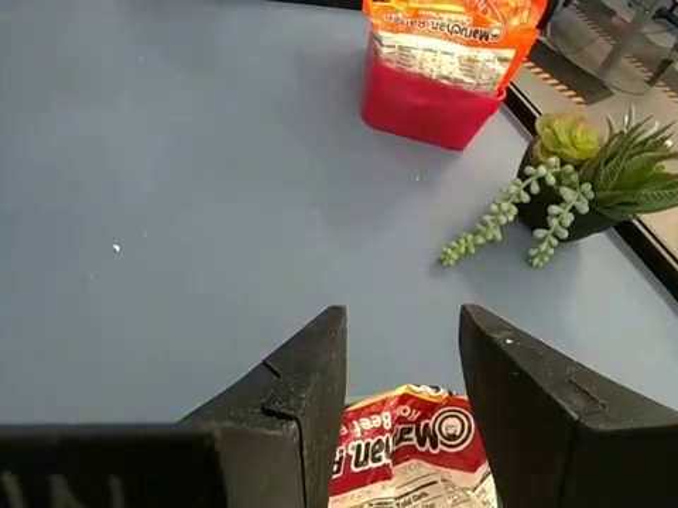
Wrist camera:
How far away along the pointing direction is the red packet at (407, 452) from the gripper fingertips (cm)?
Answer: 3.2 centimetres.
How far sideways, vertically and forward or back is the red bin at (432, 103) from the tool tip (cm)?
Answer: 4.6 centimetres to the right / 3.4 centimetres up / 34.0 centimetres forward.
Tell me if the tool tip is pointed at the red packet at (407, 452) with no more than 4 centimetres of miss. True or false?
Answer: False.
